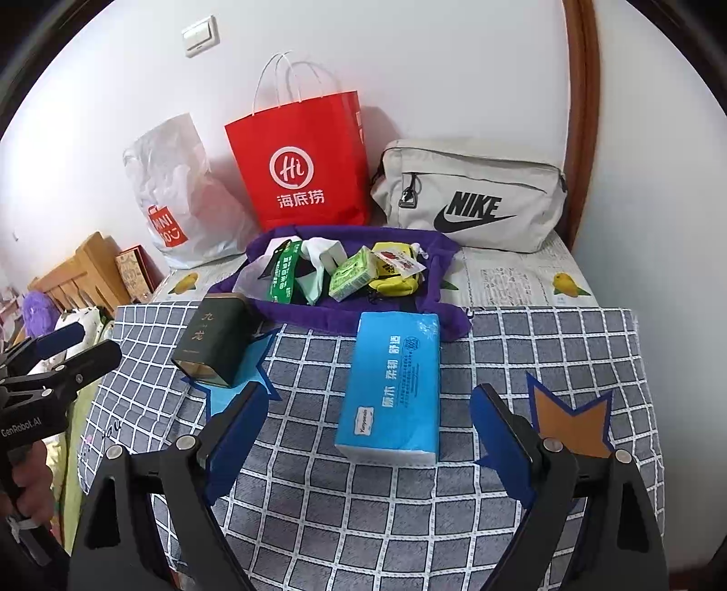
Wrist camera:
Compute the depth of point column 502, row 496 in camera coordinates. Reply in plain English. Point column 502, row 496 lies at roughly 0.195 m from the camera.
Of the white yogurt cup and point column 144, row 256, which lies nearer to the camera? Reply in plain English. I'd need a view that shows the white yogurt cup, and this one doesn't.
what is distance of the soft blue plastic-wrapped tissue pack to the camera
Reply in plain English. Relative to the camera, the soft blue plastic-wrapped tissue pack sits at a depth of 0.248 m.
Along the viewing direction, how far away is point column 381, row 518? Reply in plain English. The depth of point column 381, row 518 is 0.209 m.
